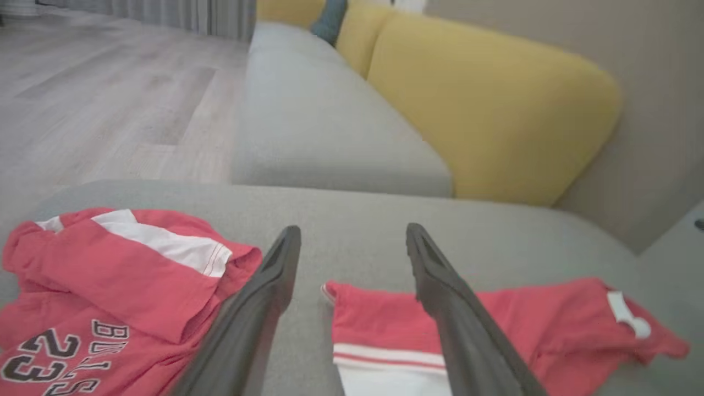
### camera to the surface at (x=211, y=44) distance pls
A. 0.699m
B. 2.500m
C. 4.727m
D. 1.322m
B.

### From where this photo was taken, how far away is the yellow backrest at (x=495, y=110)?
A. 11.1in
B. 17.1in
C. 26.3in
C.

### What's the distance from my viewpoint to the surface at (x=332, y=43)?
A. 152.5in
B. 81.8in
B.

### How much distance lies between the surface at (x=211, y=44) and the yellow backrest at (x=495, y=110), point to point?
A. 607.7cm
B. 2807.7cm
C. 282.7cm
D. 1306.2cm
C.

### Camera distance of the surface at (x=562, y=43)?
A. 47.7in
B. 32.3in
B.

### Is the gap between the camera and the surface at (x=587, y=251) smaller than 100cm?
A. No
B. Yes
B.

